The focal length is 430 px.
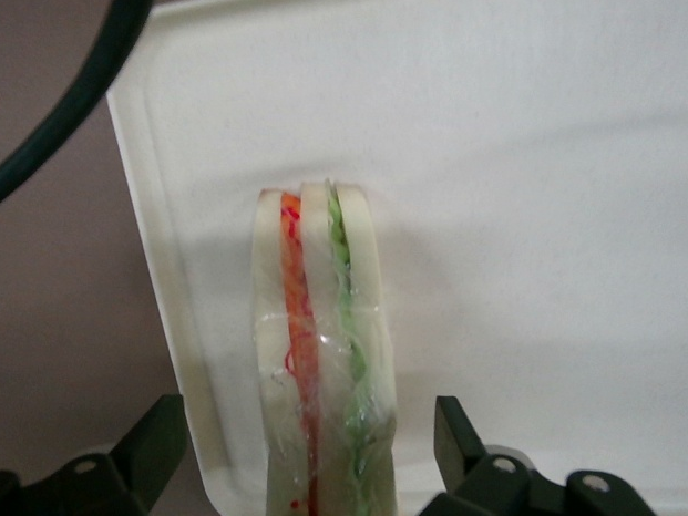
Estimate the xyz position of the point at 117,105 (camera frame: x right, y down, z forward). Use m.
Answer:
(-0.101, -0.068, 0.193)

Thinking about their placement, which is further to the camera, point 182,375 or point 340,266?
point 182,375

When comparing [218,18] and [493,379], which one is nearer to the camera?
[218,18]

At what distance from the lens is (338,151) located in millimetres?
191

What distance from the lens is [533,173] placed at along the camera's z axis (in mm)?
183

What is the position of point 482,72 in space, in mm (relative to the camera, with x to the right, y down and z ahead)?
(57, -76, 176)

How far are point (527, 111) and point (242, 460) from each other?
22.4 cm

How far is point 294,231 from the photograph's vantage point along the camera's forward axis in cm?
16.4

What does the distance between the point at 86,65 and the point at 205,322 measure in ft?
0.430

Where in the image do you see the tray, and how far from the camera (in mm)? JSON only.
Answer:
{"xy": [542, 160], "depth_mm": 181}

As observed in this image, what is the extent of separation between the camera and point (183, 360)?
8.72 inches

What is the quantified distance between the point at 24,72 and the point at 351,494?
0.237 metres

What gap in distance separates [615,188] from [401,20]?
0.113 metres

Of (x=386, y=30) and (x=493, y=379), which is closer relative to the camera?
(x=386, y=30)

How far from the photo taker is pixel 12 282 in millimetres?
233

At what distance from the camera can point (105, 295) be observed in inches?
8.92

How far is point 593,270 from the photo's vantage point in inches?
7.43

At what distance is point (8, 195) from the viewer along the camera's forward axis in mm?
221
